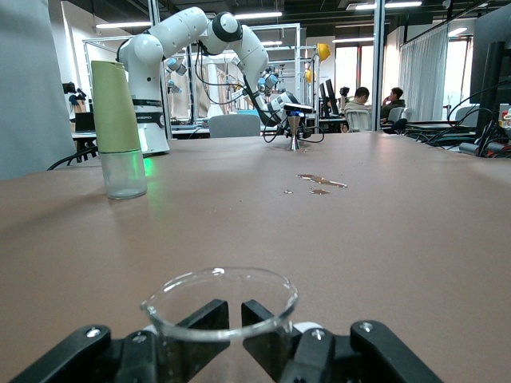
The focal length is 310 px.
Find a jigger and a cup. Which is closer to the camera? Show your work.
Jigger: at (293, 120), depth ≈ 110.5 cm
Cup: at (220, 319), depth ≈ 13.9 cm
Compare the depths: 13.9 < 110.5
Closer to the camera: cup
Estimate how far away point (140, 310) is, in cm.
23.7
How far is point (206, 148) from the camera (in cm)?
124.7
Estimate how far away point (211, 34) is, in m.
1.19
